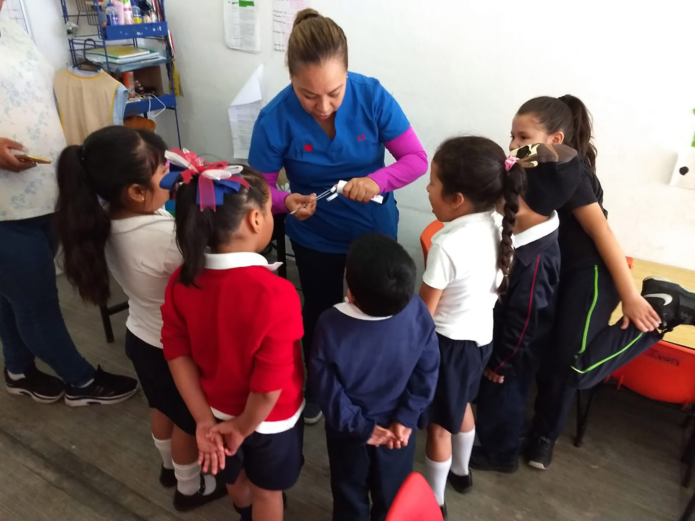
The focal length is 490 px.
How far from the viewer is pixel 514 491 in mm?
1781

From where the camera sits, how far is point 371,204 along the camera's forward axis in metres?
1.69

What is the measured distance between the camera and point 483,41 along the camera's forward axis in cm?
209

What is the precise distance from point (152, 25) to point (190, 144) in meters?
0.80

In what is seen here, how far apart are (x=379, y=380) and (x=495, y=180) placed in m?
0.58

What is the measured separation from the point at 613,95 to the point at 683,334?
948mm

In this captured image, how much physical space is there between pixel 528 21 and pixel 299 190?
3.85 feet

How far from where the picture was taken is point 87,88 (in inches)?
94.0

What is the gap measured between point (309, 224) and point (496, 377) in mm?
825

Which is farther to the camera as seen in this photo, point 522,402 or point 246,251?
point 522,402

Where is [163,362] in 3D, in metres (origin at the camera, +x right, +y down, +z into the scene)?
(-0.53, 0.29, 1.42)

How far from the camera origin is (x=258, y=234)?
1.14 m

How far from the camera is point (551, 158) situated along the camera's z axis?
1.31 metres

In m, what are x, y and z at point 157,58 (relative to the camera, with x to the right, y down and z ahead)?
(-1.09, -1.16, 2.81)

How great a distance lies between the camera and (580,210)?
1458 mm

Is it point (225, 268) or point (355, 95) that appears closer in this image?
point (225, 268)

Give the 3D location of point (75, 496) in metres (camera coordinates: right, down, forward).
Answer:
(-0.95, 0.83, 1.72)

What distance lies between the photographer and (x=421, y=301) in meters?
1.21

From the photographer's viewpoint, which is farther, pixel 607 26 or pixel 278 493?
pixel 607 26

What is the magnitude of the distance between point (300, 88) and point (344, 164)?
285 millimetres

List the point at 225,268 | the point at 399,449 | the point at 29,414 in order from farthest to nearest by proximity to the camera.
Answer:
the point at 29,414 > the point at 399,449 > the point at 225,268

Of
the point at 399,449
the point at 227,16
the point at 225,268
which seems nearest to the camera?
the point at 225,268

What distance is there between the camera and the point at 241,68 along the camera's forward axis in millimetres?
2799
